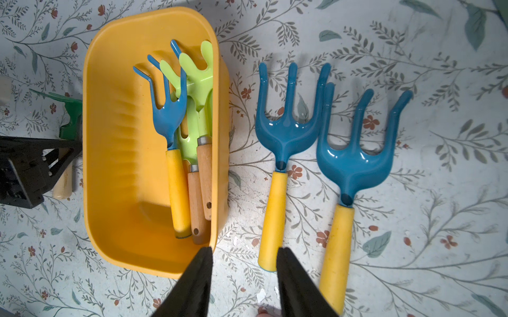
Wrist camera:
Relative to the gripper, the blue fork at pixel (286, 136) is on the right.
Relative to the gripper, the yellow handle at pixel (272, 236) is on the right.
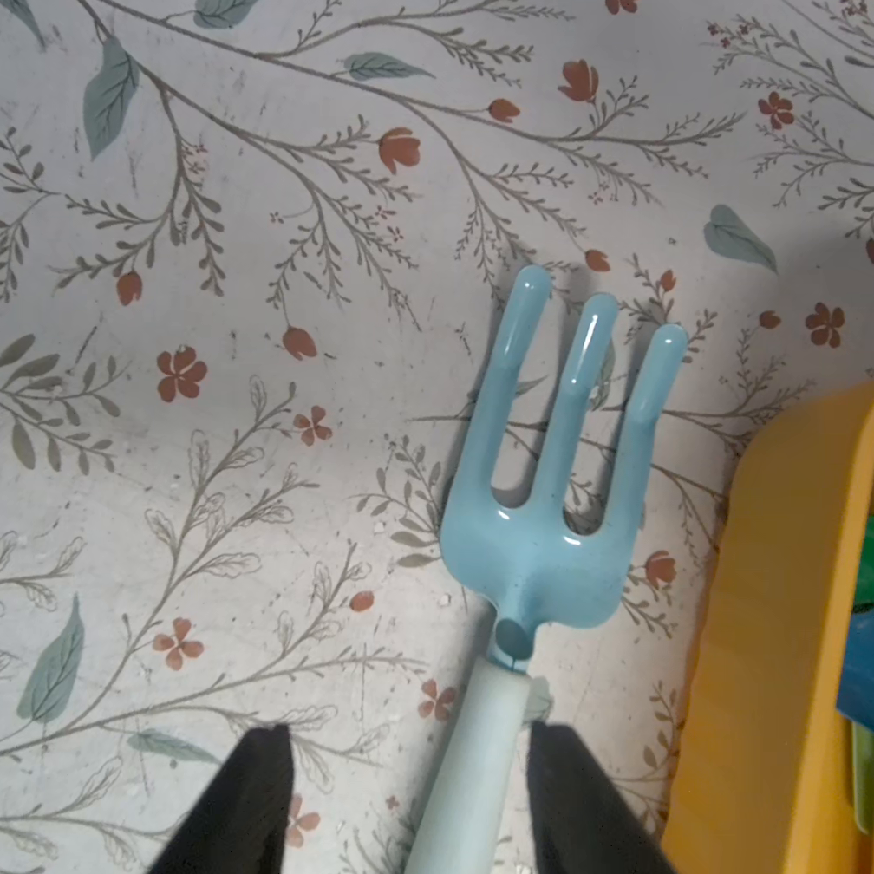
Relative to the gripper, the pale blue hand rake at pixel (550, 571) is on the right.
